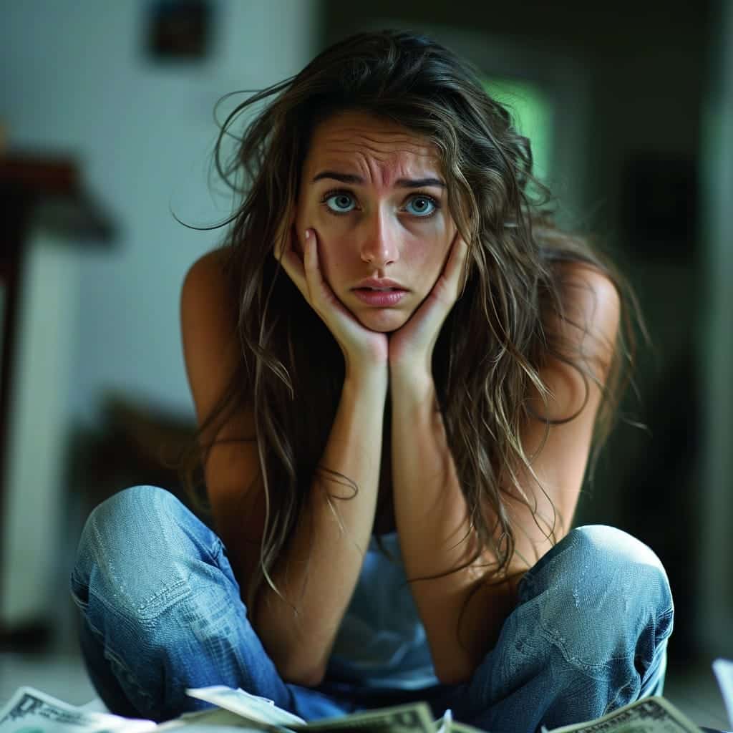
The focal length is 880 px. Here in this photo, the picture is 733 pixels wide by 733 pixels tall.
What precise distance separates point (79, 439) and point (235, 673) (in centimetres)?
221

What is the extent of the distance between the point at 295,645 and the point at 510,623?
234 millimetres

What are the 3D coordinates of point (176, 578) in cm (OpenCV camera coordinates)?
(-18, 19, 81)

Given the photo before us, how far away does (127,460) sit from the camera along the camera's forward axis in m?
2.76

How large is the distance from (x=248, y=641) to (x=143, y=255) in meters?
2.32

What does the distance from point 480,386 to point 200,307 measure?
0.35 metres

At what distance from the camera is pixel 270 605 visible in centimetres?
94

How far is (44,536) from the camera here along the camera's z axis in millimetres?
2186

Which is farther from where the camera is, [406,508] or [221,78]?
[221,78]

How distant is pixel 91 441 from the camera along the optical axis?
2932 mm

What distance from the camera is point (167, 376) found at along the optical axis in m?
2.99

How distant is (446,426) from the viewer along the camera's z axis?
1.01m

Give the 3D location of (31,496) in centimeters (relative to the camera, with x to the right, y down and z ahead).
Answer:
(-82, 32, 215)

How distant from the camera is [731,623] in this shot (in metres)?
2.58

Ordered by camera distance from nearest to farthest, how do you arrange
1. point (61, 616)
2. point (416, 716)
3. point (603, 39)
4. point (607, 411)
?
1. point (416, 716)
2. point (607, 411)
3. point (61, 616)
4. point (603, 39)

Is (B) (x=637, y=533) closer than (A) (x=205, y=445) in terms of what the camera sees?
No

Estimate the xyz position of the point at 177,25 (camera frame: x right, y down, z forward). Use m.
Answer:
(-0.64, -1.15, 2.99)

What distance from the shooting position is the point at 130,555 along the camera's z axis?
2.67ft

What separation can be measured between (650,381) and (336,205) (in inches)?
100

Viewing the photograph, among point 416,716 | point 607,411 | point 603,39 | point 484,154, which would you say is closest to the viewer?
point 416,716

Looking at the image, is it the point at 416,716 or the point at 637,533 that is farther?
the point at 637,533

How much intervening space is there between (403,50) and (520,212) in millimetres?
214

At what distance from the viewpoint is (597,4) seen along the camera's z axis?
3.58m
